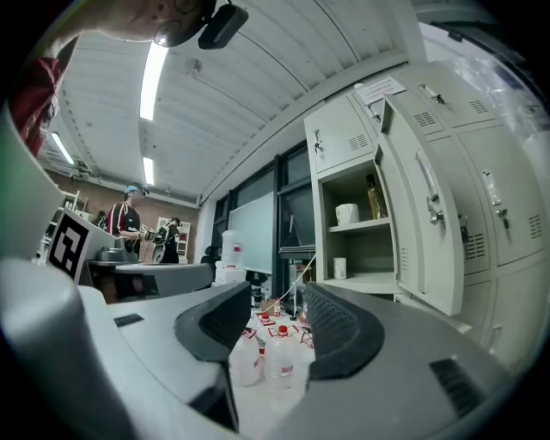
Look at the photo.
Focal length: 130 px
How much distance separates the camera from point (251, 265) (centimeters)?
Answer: 207.9 cm
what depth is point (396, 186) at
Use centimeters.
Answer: 27.3 cm
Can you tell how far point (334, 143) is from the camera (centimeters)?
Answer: 51.9 cm
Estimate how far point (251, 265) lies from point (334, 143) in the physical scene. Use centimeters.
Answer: 205.9 cm
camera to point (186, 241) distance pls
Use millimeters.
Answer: 3700 mm
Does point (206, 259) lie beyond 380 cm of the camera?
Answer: no
